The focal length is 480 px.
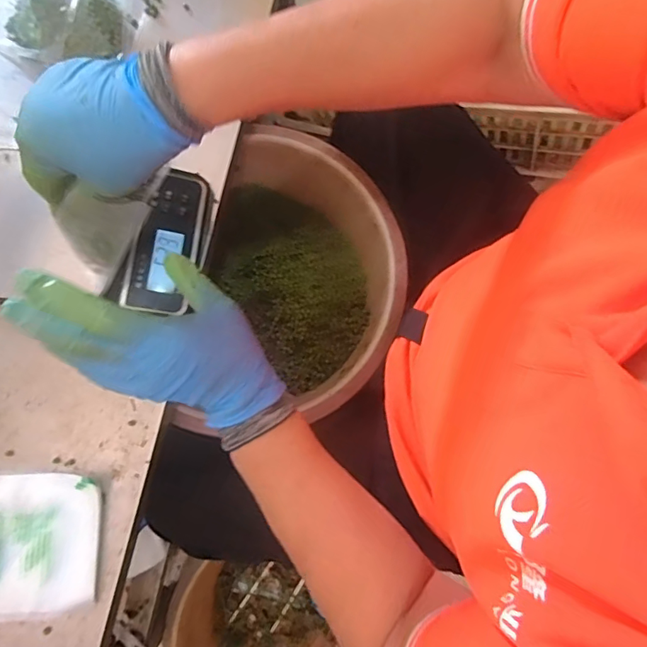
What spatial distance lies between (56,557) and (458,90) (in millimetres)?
498

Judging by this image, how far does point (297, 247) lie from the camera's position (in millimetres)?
679

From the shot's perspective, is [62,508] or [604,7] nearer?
[604,7]

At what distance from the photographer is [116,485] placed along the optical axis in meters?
0.45

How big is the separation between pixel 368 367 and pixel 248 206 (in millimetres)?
298

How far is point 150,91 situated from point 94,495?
1.147 ft

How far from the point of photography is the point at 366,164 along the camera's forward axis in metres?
0.57

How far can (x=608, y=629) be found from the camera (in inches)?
6.98

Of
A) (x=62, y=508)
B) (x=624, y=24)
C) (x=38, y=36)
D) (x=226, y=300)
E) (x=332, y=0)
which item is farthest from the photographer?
(x=38, y=36)

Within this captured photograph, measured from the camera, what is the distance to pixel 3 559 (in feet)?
1.44

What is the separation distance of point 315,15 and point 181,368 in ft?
0.77

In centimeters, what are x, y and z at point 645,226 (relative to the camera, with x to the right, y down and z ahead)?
(14.3, -4.4, 21.1)

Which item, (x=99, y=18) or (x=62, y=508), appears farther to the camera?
(x=99, y=18)

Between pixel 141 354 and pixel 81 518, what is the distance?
0.22 m

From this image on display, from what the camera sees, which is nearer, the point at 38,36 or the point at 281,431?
the point at 281,431

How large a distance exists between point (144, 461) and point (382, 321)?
28.6 centimetres

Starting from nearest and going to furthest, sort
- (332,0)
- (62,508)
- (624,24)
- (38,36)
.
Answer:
(624,24)
(332,0)
(62,508)
(38,36)

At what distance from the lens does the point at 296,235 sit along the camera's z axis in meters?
0.69

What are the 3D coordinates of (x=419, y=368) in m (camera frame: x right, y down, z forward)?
(0.087, 0.039, 0.441)

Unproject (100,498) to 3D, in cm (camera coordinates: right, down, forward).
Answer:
(-19.7, 15.2, 43.9)

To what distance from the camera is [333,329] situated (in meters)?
0.61

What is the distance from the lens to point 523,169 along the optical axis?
698mm

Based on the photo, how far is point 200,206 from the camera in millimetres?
476
